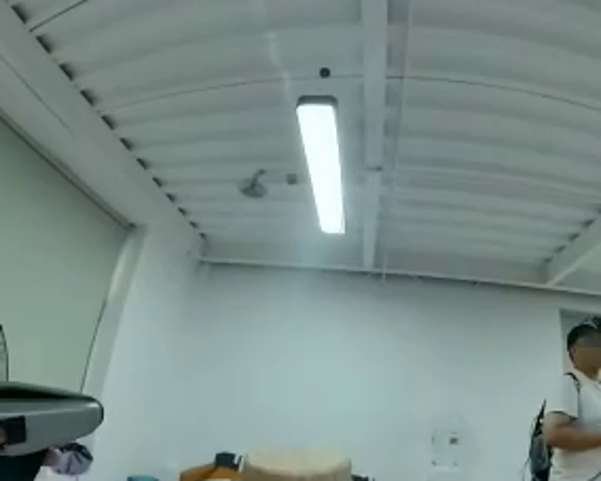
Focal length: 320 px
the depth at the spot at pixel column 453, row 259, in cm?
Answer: 320.2 centimetres
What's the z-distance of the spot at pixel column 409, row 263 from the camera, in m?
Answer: 3.262 metres
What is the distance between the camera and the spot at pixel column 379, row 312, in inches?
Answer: 126.9 inches
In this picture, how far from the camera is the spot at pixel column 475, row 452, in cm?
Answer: 234.7 centimetres
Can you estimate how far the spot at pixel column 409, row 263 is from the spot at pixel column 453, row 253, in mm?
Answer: 471 millimetres
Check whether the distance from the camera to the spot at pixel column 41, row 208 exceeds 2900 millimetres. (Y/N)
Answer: N
